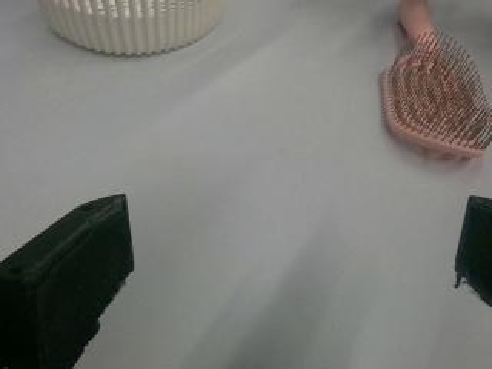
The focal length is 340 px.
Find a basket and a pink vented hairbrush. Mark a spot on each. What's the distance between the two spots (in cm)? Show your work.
Basket: pixel (122, 26), depth ~ 22.5 cm
Pink vented hairbrush: pixel (440, 113), depth ~ 24.8 cm
Offset in the image plane ~ 23.4 cm
Depth offset = 24.8 - 22.5 = 2.3 cm
Distance = sqrt(offset in the image plane**2 + depth offset**2) = sqrt(23.4**2 + 2.3**2) = 23.5 cm
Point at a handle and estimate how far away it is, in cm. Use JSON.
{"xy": [414, 17], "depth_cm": 32.8}
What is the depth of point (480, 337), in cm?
16.1
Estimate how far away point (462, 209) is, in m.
0.21
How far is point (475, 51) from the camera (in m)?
0.35
